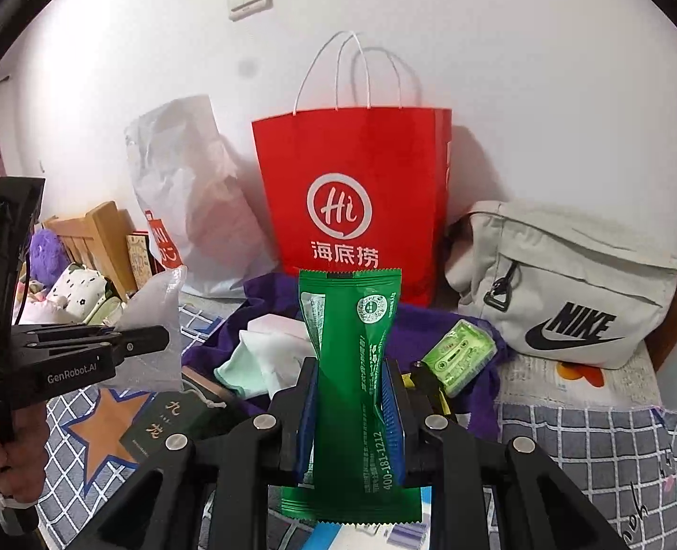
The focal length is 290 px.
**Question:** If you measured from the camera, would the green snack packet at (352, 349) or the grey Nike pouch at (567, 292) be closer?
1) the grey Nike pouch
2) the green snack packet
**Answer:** 2

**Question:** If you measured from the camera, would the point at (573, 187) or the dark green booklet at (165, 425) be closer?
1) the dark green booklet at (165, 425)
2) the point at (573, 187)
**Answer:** 1

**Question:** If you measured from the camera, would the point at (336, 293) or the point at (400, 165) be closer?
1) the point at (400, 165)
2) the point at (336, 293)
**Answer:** 2

